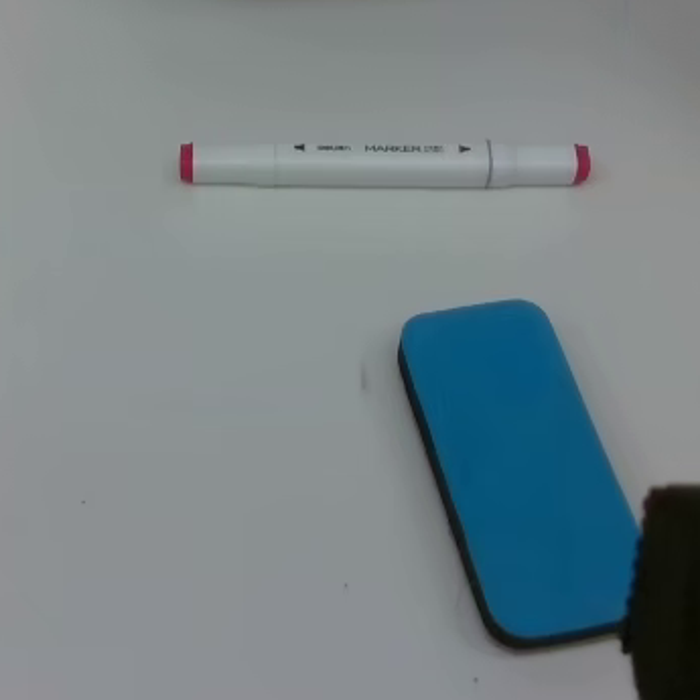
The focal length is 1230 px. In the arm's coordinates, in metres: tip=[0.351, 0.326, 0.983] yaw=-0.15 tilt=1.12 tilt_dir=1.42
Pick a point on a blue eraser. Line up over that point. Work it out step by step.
Blue eraser: at (512, 469)
Where the gripper would land: below the picture
Error right in the picture ≈ 0.093 m
Error up in the picture ≈ 0.130 m
Picture right, in the arm's axes = (cos(yaw), sin(yaw)) = (cos(-0.15), sin(-0.15)) = (0.989, -0.149)
Picture up, in the arm's axes = (-sin(yaw), cos(yaw)) = (0.149, 0.989)
Move = error right · picture right + error up · picture up = 0.093 · (0.989, -0.149) + 0.130 · (0.149, 0.989) = (0.111, 0.115) m
Goal = tip + move = (0.351, 0.326) + (0.111, 0.115) = (0.462, 0.441) m
Length of the move = √(0.111² + 0.115²) = 0.160 m
Lined up to begin with (within 0.02 m)? 0.160 ≥ 0.02, so no
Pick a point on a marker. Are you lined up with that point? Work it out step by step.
Marker: at (382, 161)
Where the gripper would land: below the picture
Error right in the picture ≈ 0.066 m
Error up in the picture ≈ 0.255 m
Picture right, in the arm's axes = (cos(yaw), sin(yaw)) = (cos(-0.15), sin(-0.15)) = (0.989, -0.149)
Picture up, in the arm's axes = (-sin(yaw), cos(yaw)) = (0.149, 0.989)
Move = error right · picture right + error up · picture up = 0.066 · (0.989, -0.149) + 0.255 · (0.149, 0.989) = (0.103, 0.242) m
Goal = tip + move = (0.351, 0.326) + (0.103, 0.242) = (0.454, 0.568) m
Length of the move = √(0.103² + 0.242²) = 0.263 m
Lined up (within 0.02 m)? 0.263 ≥ 0.02, so no
